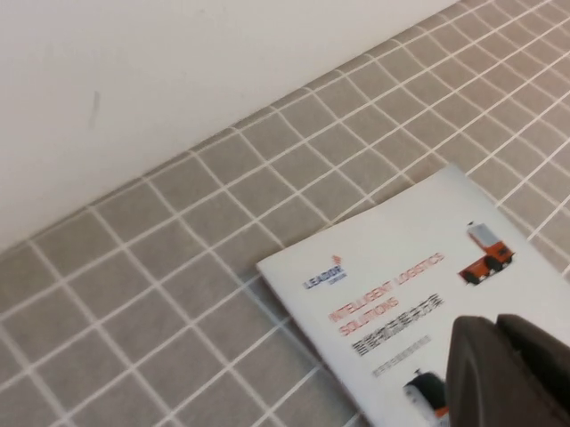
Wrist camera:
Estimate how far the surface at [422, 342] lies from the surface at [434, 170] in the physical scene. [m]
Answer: Approximately 0.188 meters.
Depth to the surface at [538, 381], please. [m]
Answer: Close to 0.086 meters.
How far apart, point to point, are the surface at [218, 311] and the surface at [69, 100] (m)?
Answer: Looks like 0.180 meters.
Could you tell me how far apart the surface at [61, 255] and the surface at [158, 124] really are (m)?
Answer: The distance is about 0.125 meters.
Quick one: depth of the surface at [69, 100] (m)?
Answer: I'd say 0.341 meters.
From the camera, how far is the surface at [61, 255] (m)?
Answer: Looks like 0.413 meters.
